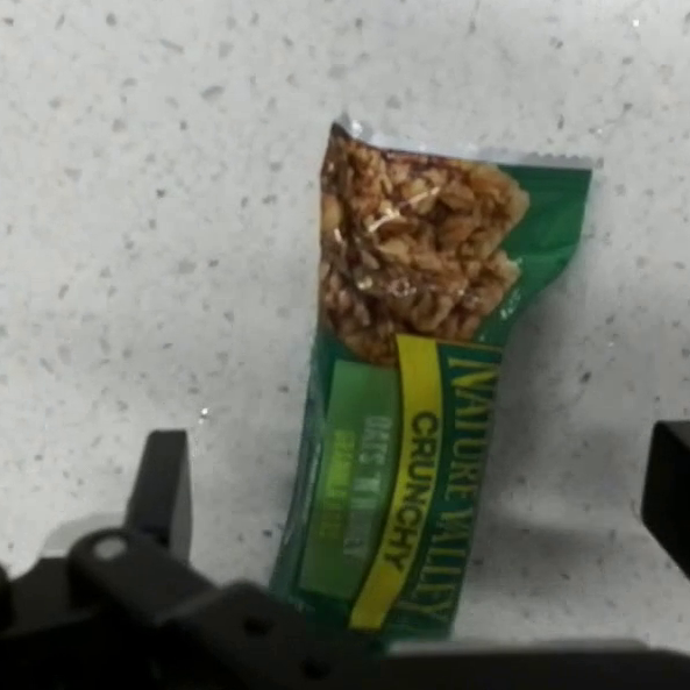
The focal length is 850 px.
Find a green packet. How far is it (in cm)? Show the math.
Position in the image: (449, 235)
Edge pixels: (377, 633), (459, 157)
Size in pixels = sqrt((459 - 377)^2 + (633 - 157)^2) = 483 px
Physical size: about 10.2 cm
Distance from the camera = focal length * physical size / size in pixels = 850 * 10.2 / 483 = 18.0 cm
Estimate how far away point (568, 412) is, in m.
0.194
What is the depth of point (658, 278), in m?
0.183
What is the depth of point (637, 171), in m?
0.176
